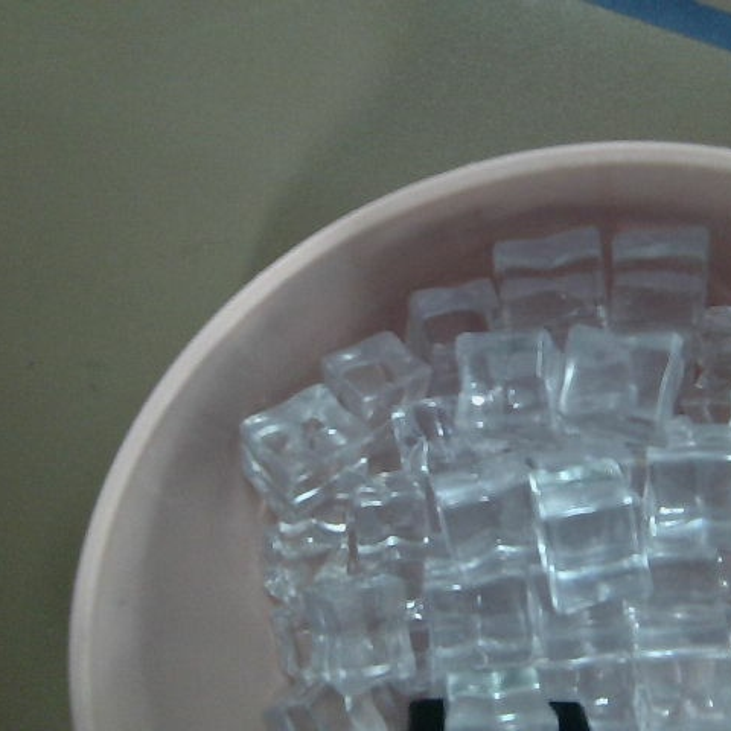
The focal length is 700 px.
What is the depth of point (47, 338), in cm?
22.1
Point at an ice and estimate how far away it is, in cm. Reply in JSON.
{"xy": [300, 445], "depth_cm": 17.3}
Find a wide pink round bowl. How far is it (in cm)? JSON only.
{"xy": [171, 654], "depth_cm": 15.6}
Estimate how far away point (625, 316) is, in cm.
15.8
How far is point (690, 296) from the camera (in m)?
0.158
